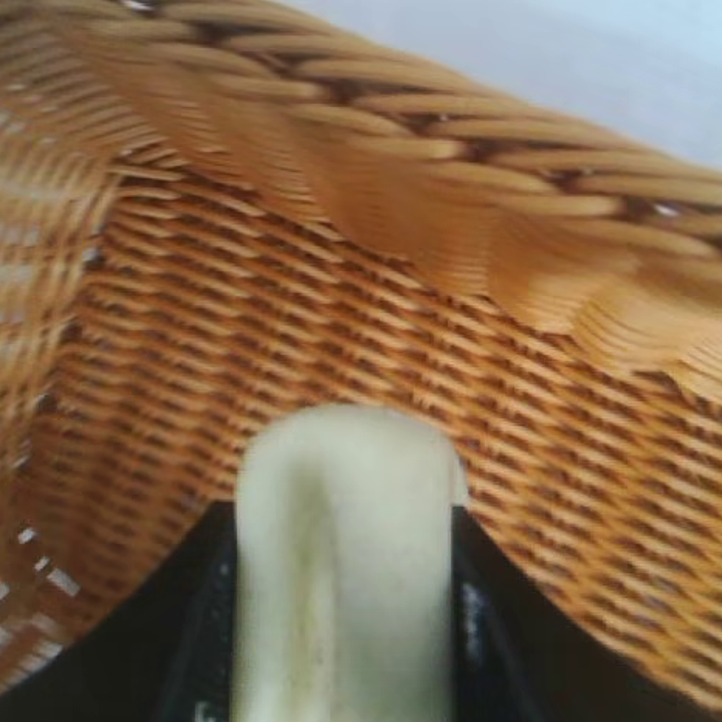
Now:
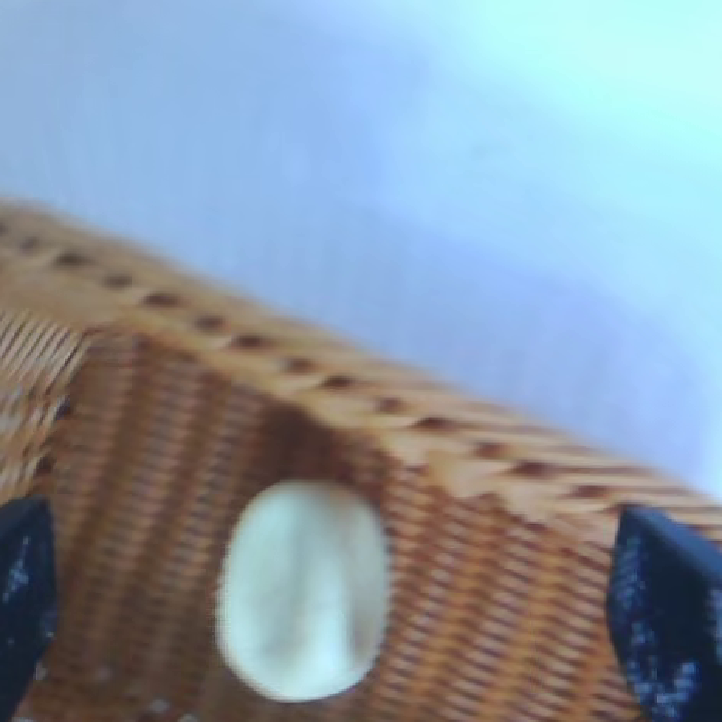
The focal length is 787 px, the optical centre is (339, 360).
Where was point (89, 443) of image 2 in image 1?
[125, 303]
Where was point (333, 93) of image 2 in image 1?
out of view
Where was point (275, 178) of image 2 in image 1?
out of view
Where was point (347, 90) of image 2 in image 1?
out of view
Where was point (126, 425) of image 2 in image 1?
[170, 283]
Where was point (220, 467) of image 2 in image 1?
[288, 337]
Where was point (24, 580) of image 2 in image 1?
on the gripper
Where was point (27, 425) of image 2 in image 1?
[47, 279]
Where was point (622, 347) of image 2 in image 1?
out of view
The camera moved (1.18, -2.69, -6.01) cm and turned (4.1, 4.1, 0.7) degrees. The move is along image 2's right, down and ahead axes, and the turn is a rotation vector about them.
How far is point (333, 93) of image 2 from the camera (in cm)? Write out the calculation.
In image 1: out of view, so can't triangulate
Estimated depth: about 25.6 cm
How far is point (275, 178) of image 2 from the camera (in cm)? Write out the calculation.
In image 1: out of view, so can't triangulate
Estimated depth: about 26.0 cm
